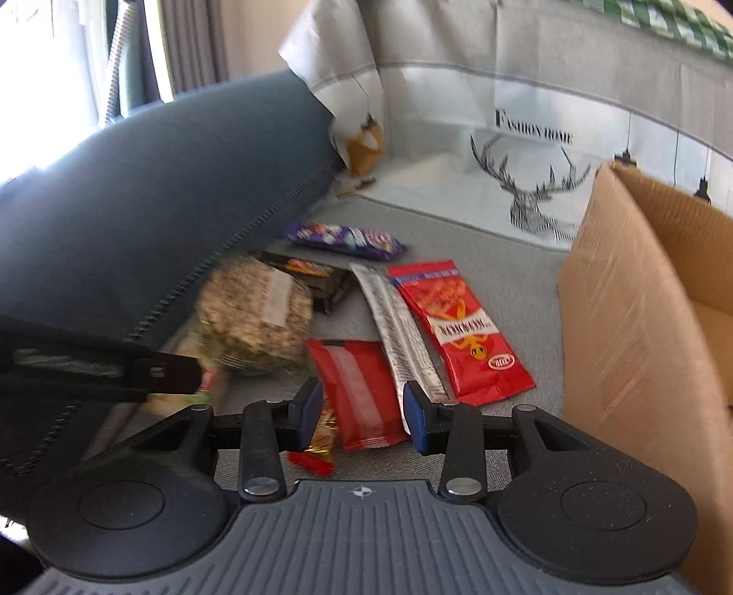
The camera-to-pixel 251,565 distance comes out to 37 millimeters.
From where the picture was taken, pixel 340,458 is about 184 millimeters away.
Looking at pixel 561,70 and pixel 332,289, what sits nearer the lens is pixel 332,289.
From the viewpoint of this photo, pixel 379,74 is 425 millimeters away.
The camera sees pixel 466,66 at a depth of 389 millimeters.
